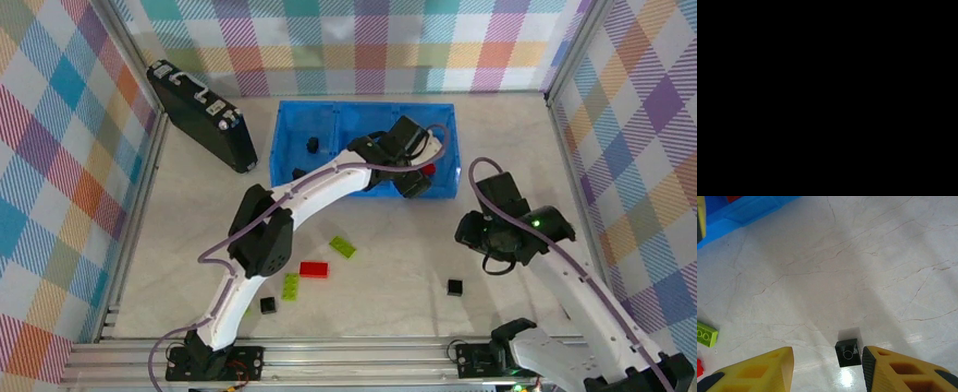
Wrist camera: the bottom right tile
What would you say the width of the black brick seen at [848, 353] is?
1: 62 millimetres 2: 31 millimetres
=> 2
